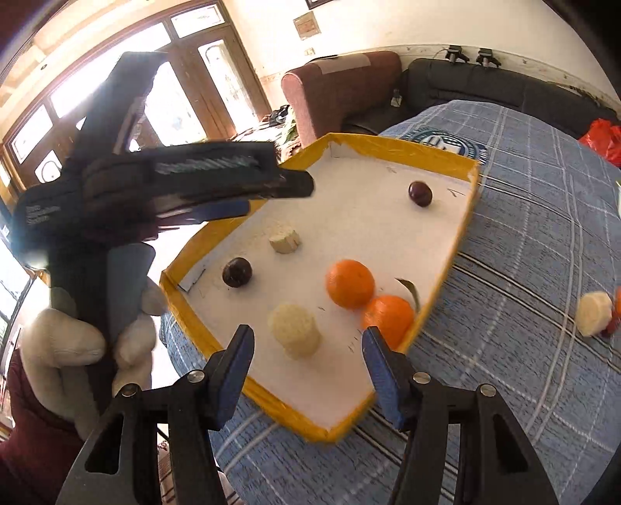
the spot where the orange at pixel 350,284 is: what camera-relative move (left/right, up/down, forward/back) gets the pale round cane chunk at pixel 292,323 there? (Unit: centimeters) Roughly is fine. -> Right: 4 cm, then up: 2 cm, then forward: 1 cm
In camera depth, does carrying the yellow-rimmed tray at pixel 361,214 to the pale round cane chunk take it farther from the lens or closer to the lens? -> Closer
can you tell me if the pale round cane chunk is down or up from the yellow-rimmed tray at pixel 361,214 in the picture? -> Down
